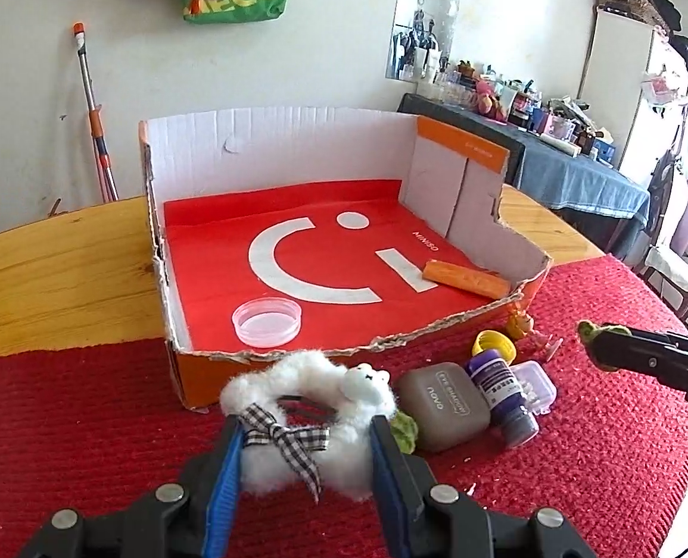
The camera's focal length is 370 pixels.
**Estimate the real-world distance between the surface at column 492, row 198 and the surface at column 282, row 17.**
Approx. 1229 millimetres

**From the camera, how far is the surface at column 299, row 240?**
Approx. 320 millimetres

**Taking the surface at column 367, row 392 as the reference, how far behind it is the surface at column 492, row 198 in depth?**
Approx. 185 millimetres

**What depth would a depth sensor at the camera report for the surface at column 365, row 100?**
Approx. 1448 millimetres

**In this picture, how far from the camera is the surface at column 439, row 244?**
Approx. 349 millimetres

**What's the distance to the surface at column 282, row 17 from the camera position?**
Approx. 1082 millimetres

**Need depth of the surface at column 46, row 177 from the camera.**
Approx. 924 millimetres

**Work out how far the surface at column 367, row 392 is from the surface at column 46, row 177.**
Approx. 1360 millimetres

